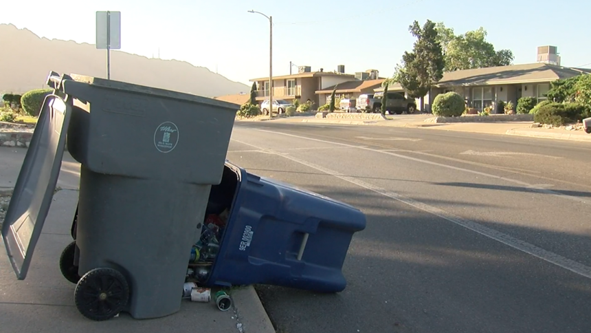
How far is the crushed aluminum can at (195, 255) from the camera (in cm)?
397.7
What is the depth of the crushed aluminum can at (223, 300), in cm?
392.6
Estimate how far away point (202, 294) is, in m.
3.99
